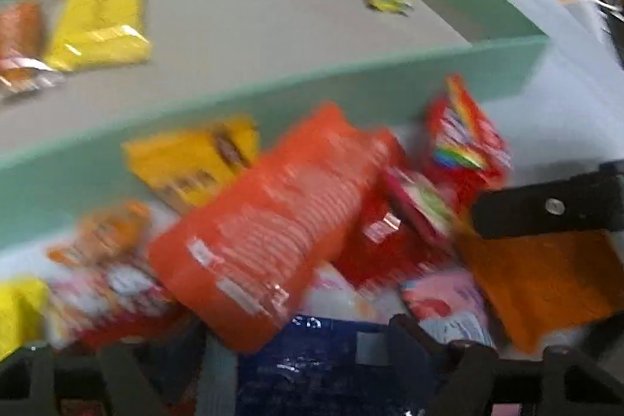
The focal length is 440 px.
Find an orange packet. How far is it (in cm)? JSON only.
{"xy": [240, 260], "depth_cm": 15.9}
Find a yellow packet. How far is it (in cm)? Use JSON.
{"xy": [98, 30], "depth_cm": 25.1}
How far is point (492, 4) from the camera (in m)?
0.30
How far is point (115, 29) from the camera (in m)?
0.25
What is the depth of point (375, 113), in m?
0.24
